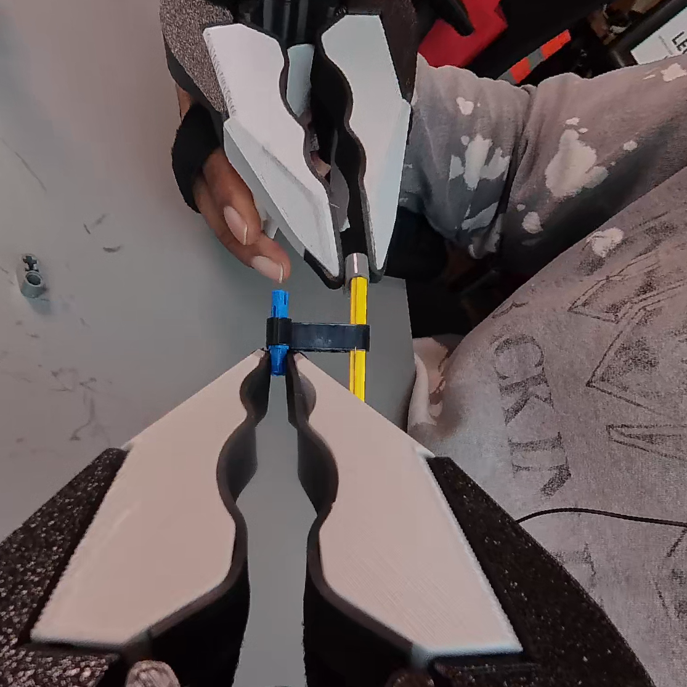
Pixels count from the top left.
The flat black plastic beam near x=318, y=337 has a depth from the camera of 152 mm.
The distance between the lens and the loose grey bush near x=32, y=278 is 183 mm.
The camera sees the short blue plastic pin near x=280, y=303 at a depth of 150 mm.
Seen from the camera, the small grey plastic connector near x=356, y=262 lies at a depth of 159 mm.
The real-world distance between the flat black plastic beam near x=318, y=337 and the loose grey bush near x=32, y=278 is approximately 120 mm.
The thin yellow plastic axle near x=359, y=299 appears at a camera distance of 158 mm.
